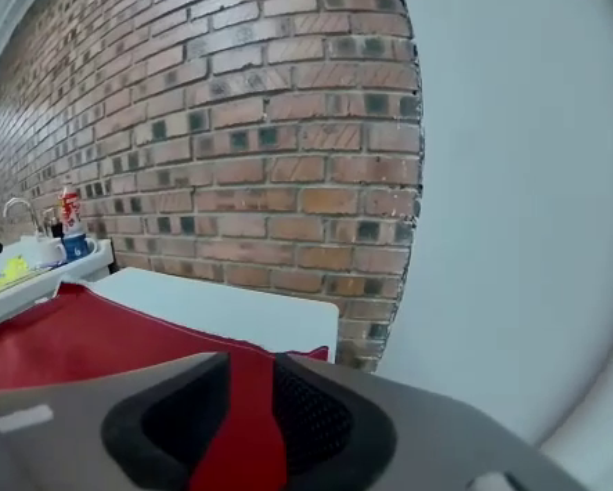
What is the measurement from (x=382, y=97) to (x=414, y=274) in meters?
0.350

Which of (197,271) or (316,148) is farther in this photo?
(197,271)

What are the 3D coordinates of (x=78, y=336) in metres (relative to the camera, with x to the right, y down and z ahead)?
(-0.367, 0.153, 0.196)

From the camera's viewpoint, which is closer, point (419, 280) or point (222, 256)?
point (419, 280)

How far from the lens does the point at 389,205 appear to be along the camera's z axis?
421 millimetres

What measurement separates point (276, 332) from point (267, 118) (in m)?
0.408

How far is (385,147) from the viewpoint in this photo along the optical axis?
15.35 inches

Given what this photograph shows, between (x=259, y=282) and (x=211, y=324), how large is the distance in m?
0.186

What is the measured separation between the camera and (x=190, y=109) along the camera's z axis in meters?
0.382

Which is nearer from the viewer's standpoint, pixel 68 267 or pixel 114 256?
pixel 68 267

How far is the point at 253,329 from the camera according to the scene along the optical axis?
12.68 inches

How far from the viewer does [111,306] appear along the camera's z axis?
29.0 cm

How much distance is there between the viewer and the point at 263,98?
1.226ft

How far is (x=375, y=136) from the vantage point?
15.16 inches

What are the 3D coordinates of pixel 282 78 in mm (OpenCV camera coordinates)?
(-31, -336, 360)

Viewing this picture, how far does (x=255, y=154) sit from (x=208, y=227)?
20.5cm

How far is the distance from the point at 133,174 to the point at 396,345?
0.801m

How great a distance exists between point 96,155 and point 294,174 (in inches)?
24.65

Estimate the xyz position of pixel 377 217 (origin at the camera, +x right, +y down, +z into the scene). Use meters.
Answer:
(0.144, -0.056, 0.430)

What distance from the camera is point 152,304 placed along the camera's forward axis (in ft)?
1.117

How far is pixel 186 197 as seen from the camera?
444 millimetres
